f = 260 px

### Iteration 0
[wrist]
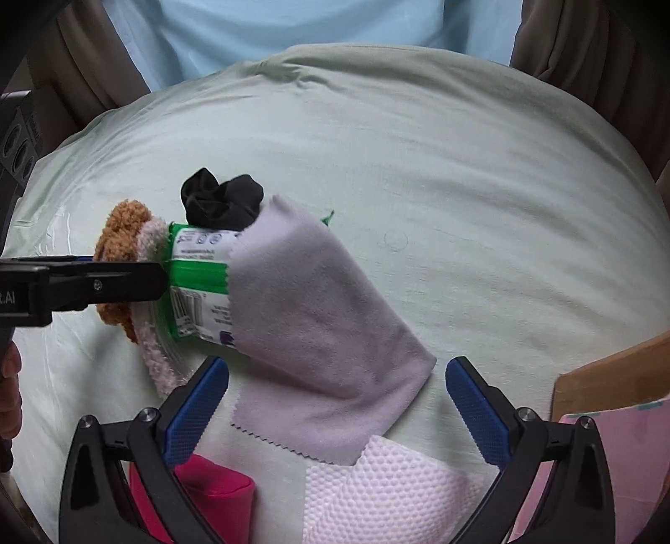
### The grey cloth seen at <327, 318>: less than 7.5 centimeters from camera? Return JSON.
{"estimate": false}

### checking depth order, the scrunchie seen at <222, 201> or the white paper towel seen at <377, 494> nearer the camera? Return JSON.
{"estimate": "white paper towel"}

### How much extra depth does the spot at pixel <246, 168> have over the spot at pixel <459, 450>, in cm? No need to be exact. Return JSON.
{"estimate_cm": 10}


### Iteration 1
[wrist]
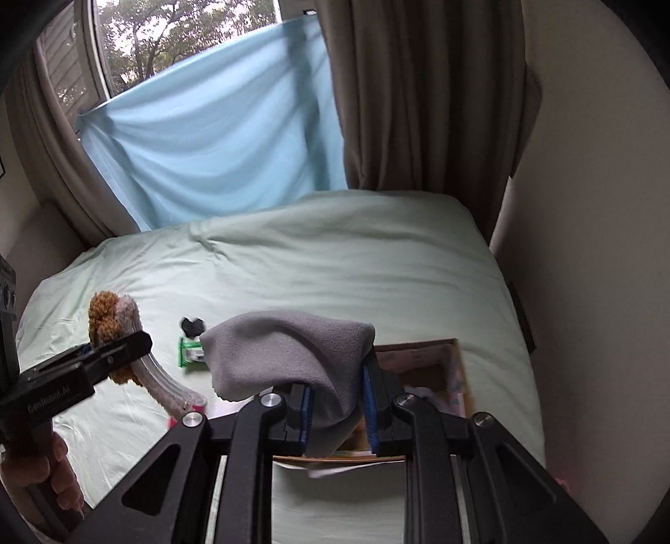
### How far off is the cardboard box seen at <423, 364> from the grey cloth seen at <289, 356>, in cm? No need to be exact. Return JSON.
{"estimate_cm": 40}


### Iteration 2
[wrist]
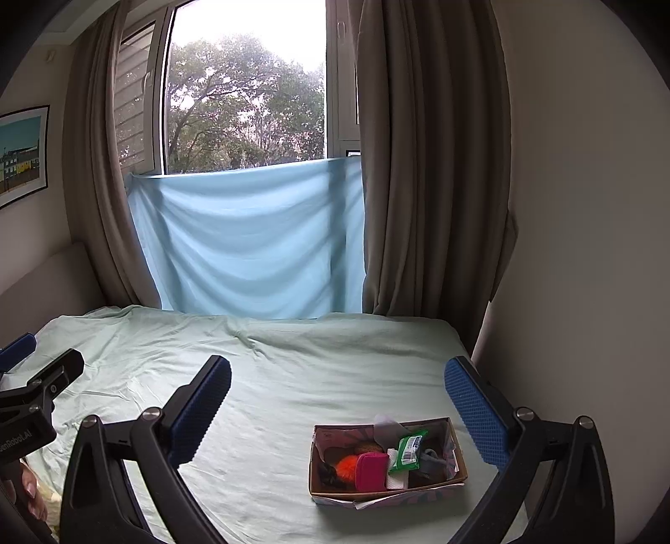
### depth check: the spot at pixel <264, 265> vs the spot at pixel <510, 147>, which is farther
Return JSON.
{"estimate": "spot at pixel <264, 265>"}

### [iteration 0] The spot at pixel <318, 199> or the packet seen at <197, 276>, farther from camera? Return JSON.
{"estimate": "spot at pixel <318, 199>"}

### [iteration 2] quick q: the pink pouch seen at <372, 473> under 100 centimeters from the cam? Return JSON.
{"estimate": true}

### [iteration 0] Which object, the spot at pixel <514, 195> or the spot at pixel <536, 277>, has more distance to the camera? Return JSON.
{"estimate": "spot at pixel <514, 195>"}

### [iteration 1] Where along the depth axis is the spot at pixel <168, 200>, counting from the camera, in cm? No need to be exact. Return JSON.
{"estimate_cm": 103}

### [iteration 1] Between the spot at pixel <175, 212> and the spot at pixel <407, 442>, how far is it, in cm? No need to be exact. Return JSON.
{"estimate_cm": 138}

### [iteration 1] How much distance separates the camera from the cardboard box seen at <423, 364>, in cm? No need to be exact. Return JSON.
{"estimate_cm": 43}

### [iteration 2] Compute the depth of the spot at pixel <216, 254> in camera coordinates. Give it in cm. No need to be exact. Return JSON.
{"estimate_cm": 120}

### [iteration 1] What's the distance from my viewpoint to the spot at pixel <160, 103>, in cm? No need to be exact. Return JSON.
{"estimate_cm": 65}

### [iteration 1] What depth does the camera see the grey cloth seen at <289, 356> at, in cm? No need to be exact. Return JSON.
{"estimate_cm": 10}

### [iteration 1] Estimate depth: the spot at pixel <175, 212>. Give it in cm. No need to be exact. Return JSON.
{"estimate_cm": 109}

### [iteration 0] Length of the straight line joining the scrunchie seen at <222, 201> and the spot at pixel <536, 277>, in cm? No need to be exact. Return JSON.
{"estimate_cm": 22}

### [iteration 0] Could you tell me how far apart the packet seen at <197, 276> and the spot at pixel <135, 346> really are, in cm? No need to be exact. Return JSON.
{"estimate_cm": 9}

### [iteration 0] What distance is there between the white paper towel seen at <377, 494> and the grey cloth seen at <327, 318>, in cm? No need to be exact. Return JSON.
{"estimate_cm": 9}

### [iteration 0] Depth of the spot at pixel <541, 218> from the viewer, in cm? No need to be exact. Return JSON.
{"estimate_cm": 16}

